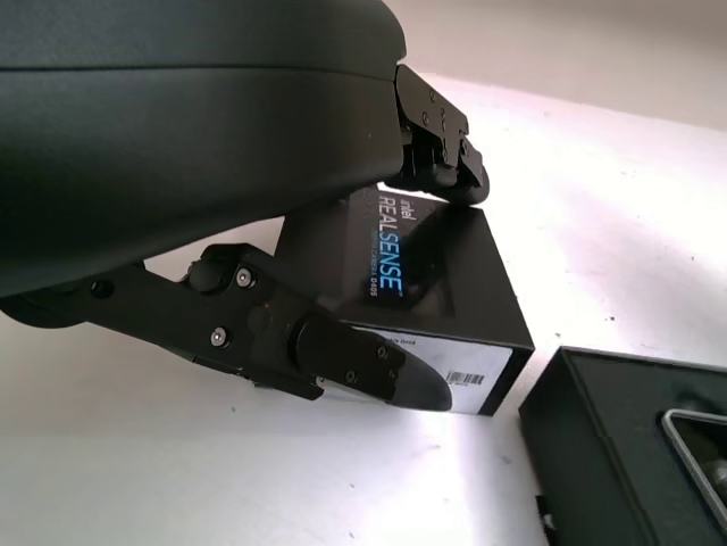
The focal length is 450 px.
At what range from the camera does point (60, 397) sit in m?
0.152

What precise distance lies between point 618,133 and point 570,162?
0.443ft

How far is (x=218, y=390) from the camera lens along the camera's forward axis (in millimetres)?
163

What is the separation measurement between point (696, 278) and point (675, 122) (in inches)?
14.70

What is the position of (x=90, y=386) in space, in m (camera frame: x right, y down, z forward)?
(-0.097, 0.042, 0.157)

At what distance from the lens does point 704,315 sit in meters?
0.244

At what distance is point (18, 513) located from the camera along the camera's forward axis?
12.5 cm

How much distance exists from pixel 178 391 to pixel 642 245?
0.289m

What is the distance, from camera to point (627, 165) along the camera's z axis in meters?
0.396

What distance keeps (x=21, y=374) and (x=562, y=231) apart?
0.293m

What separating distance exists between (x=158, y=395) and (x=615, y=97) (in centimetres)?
59.1

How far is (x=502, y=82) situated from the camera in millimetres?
539

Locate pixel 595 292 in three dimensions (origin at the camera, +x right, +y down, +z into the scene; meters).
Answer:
(0.129, 0.013, 0.246)

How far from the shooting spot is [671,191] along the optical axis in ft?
1.193

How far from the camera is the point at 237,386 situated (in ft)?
0.542

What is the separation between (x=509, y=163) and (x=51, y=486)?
351mm

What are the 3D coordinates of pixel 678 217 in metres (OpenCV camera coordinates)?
(0.235, -0.038, 0.328)

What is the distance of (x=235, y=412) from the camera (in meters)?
0.157
